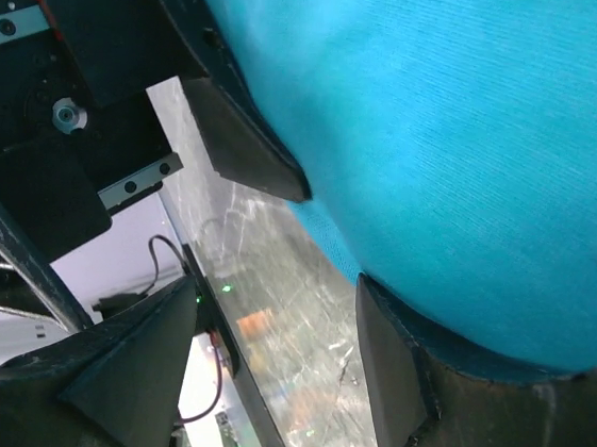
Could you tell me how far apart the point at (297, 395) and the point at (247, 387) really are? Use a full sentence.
Between the point at (297, 395) and the point at (247, 387), the distance is 21.4 centimeters.
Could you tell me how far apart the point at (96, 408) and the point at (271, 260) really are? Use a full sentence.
Between the point at (96, 408) and the point at (271, 260), the distance is 17.7 centimeters.
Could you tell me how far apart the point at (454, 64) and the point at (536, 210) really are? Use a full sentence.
Between the point at (454, 64) and the point at (536, 210), the distance is 3.3 centimeters.
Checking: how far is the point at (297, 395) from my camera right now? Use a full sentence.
The camera sees the point at (297, 395) at a depth of 29.3 centimeters.
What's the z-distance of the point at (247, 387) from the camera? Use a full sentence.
The point at (247, 387) appears at a camera distance of 48.6 centimeters.
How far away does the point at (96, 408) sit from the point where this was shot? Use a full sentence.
The estimated depth of the point at (96, 408) from the camera is 7.3 centimeters.
